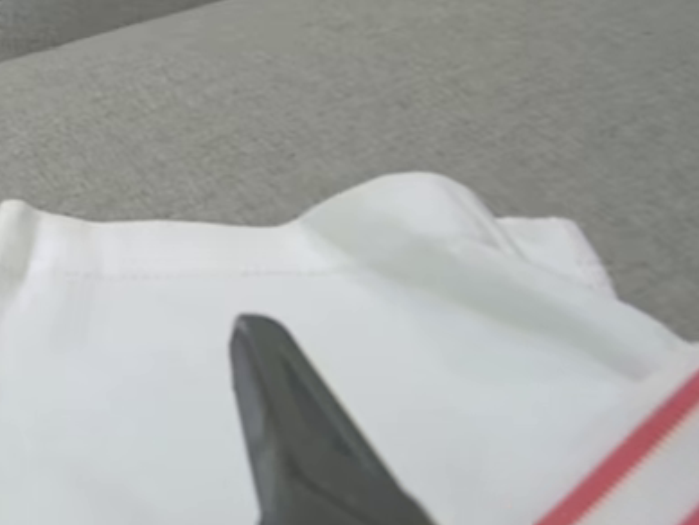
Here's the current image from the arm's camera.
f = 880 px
point (124, 261) z distance from camera: 0.191 metres.
point (487, 159) z distance from camera: 0.228 metres.
point (604, 302) z distance from camera: 0.198 metres.
point (620, 31) z distance from camera: 0.277 metres.
